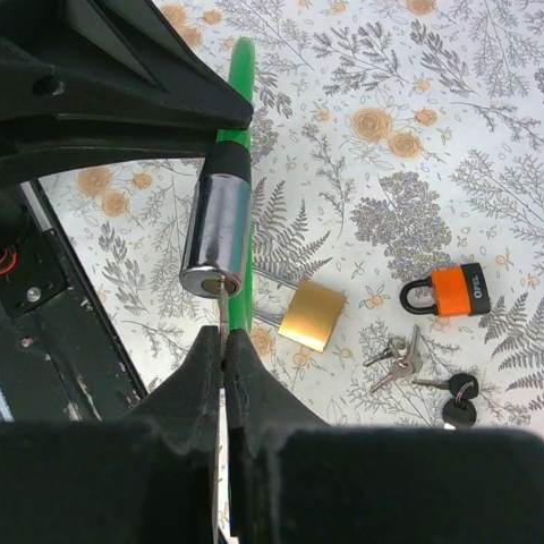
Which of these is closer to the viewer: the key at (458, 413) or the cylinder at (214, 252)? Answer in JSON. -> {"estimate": "cylinder"}
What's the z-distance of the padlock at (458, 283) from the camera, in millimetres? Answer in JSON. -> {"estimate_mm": 432}
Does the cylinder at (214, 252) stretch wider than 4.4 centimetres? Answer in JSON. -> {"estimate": false}
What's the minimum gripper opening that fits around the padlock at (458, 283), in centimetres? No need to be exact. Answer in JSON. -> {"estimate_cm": 4}
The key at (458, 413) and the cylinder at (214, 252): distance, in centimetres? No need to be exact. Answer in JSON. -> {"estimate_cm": 35}
